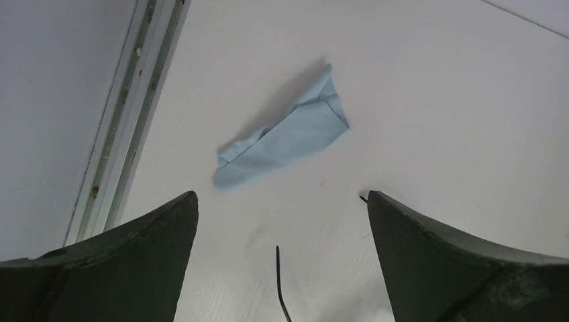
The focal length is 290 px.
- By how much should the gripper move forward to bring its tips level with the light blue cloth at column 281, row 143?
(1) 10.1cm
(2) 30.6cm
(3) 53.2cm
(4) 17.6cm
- (1) 10.1cm
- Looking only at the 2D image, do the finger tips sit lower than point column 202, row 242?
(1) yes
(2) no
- (2) no
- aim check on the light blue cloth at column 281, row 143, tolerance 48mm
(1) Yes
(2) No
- (2) No
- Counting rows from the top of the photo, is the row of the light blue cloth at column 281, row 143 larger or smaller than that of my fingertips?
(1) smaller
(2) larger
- (1) smaller
